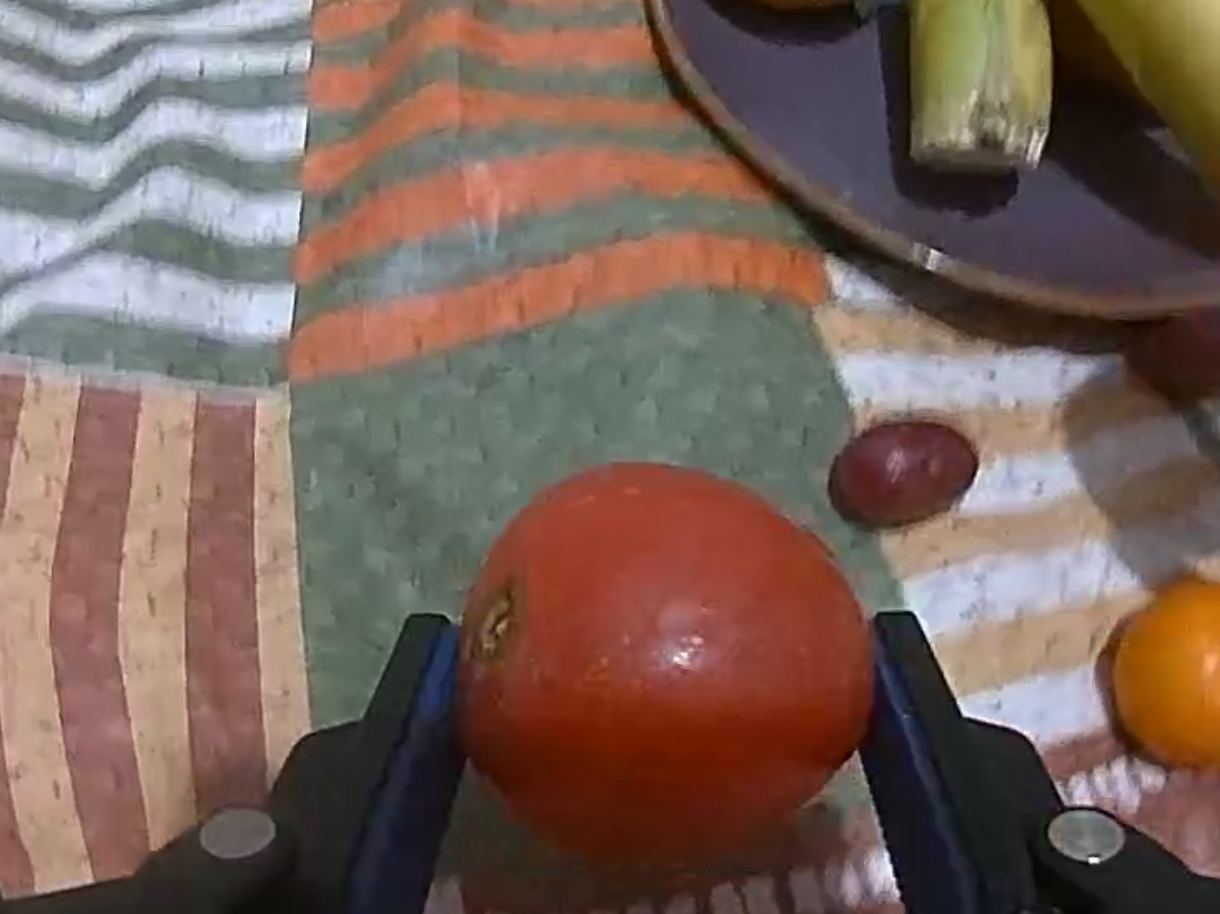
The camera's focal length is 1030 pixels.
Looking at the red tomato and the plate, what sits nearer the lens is the red tomato.
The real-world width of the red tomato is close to four centimetres.
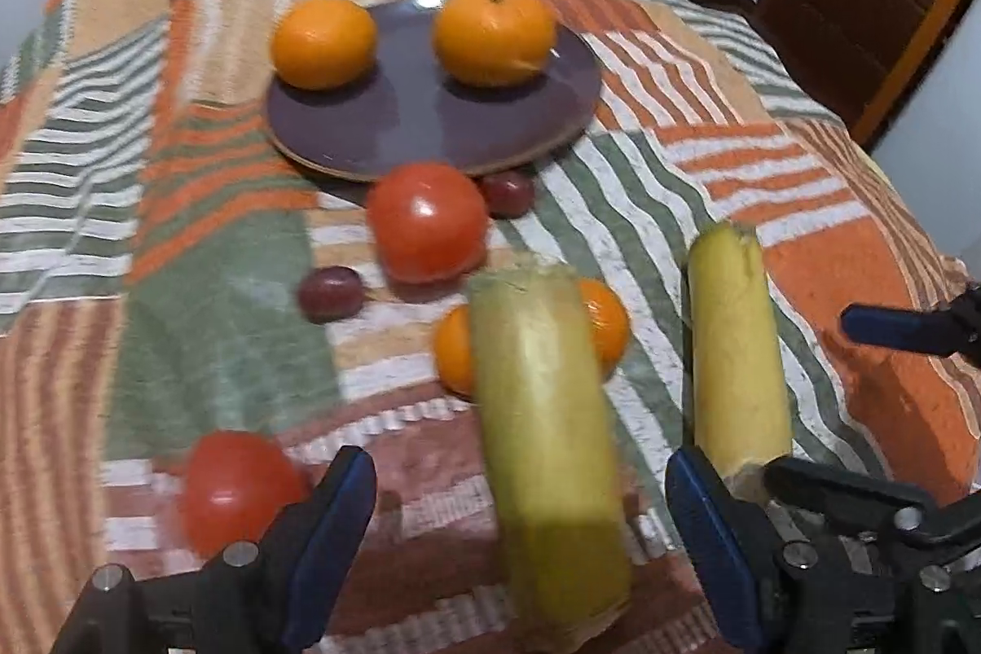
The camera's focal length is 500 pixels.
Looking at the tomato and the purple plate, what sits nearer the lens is the tomato.
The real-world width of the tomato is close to four centimetres.
